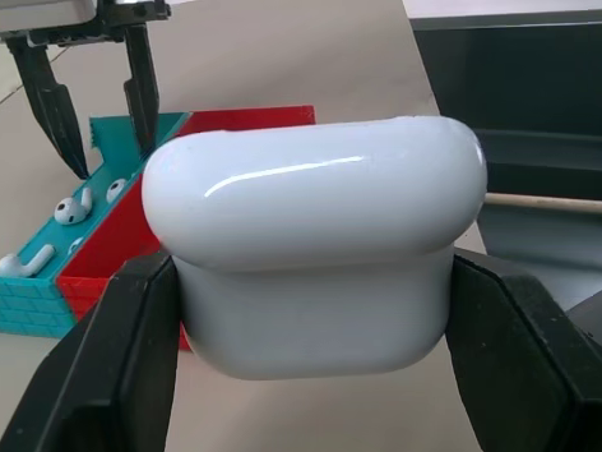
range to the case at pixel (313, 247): 7.5cm
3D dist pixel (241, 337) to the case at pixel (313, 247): 2.4cm
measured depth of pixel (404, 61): 38.7cm
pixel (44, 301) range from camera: 18.4cm
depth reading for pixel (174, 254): 7.7cm
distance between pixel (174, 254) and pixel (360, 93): 29.5cm
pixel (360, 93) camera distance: 35.0cm
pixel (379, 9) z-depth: 50.8cm
